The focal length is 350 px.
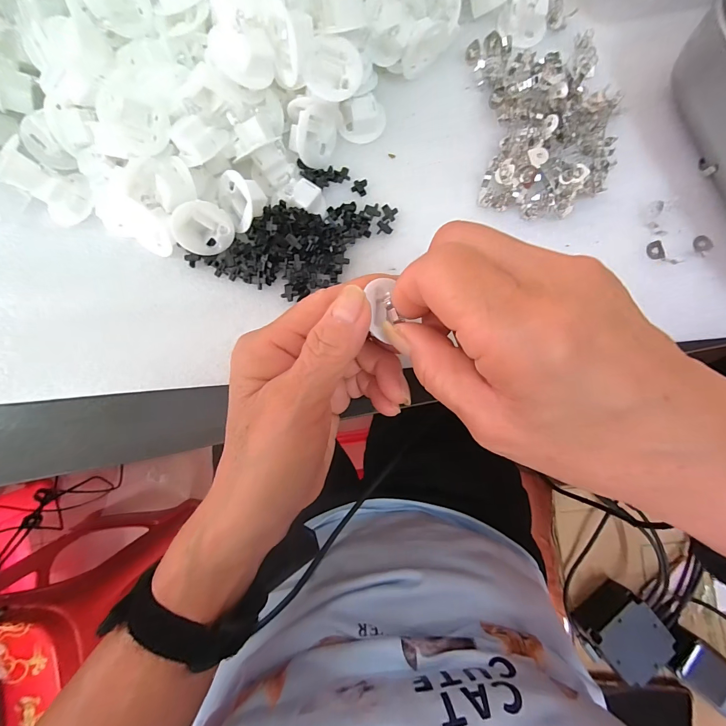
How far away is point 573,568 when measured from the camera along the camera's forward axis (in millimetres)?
463

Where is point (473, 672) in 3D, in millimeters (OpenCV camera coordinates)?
(64, 180, 202)

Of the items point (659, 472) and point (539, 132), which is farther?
point (539, 132)

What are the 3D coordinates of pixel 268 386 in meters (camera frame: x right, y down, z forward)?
(-0.040, 0.010, 0.146)

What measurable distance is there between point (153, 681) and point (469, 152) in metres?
0.340

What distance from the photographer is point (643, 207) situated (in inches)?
8.88

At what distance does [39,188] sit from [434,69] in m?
0.255

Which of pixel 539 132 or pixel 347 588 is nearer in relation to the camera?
pixel 539 132

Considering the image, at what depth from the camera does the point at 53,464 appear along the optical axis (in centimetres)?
21.4

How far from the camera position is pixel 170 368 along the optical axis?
0.213 metres

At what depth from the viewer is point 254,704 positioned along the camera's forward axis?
20.6 centimetres

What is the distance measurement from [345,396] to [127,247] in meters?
0.165

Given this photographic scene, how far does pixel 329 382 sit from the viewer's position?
0.146m

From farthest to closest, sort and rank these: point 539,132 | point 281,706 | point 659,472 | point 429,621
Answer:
1. point 429,621
2. point 539,132
3. point 281,706
4. point 659,472

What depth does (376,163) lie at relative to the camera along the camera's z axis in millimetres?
225

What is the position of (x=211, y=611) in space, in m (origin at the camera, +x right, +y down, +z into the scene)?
(-0.072, 0.119, 0.166)

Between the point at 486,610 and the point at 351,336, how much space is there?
24.3cm

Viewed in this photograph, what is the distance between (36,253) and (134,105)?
10.8cm

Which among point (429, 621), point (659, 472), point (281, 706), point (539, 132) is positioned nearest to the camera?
point (659, 472)

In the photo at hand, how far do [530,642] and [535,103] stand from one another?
362 millimetres

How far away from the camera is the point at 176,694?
17.5 cm

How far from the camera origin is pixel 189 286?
21.7 cm

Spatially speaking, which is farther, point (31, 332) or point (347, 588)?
point (347, 588)
